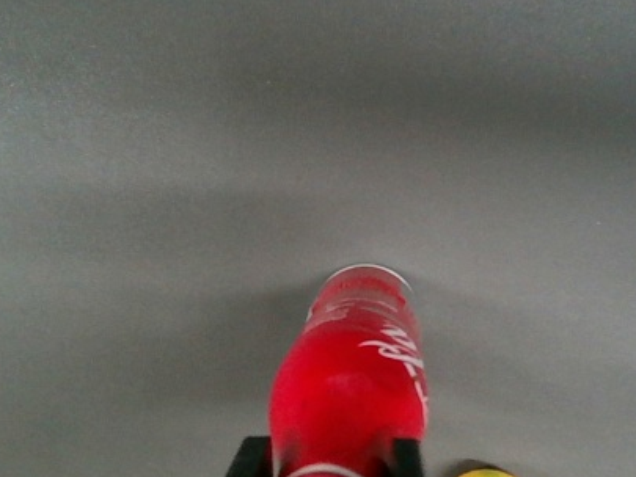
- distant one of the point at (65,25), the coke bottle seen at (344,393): The point at (65,25).
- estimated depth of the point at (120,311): 0.311m.
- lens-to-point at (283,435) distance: 0.154m.
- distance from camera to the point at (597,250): 0.285m.
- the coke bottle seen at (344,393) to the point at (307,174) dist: 0.153m.
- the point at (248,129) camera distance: 0.291m.
